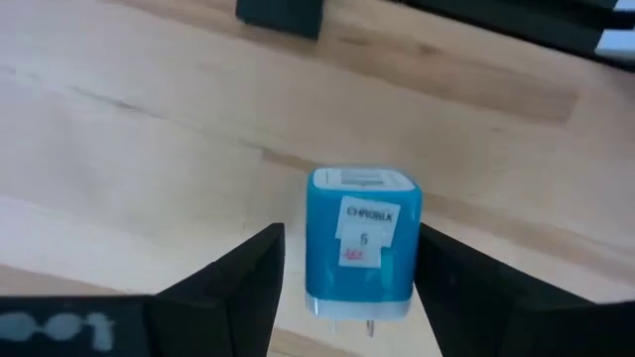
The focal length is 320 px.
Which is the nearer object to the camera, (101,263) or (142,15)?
(142,15)

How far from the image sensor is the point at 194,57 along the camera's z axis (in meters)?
0.11

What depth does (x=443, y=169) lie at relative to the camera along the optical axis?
0.401ft

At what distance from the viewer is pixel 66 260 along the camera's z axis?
5.25 inches

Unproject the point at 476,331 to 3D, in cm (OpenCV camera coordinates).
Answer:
(3.3, 3.2, 6.8)

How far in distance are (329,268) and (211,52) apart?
0.277 ft

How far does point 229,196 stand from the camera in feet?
0.41

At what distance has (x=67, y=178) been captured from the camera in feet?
0.41

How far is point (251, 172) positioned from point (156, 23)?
0.201 ft

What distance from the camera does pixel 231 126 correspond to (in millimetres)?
119

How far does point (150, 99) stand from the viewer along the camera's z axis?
117mm

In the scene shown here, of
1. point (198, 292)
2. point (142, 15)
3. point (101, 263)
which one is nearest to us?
point (198, 292)

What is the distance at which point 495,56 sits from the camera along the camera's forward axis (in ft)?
0.37

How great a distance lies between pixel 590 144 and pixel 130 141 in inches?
6.83

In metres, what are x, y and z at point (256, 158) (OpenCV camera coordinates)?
(-0.024, -0.009, 0.122)

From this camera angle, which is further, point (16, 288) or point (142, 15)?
point (16, 288)

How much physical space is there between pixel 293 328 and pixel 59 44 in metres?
0.14

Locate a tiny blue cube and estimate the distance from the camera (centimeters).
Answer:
(362,243), 8.8 centimeters
